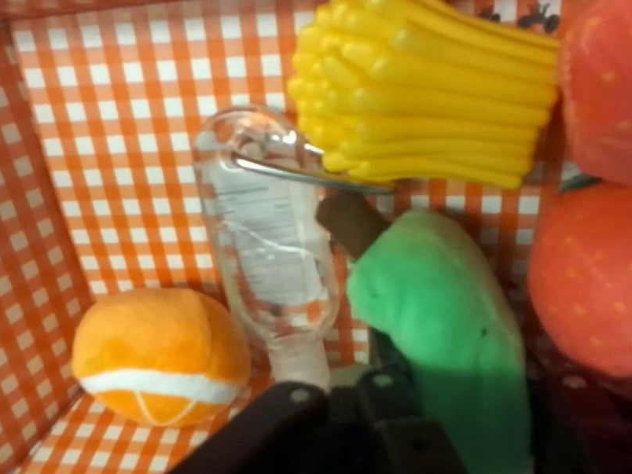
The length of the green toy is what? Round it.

0.08 m.

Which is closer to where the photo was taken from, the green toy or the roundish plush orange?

The green toy.

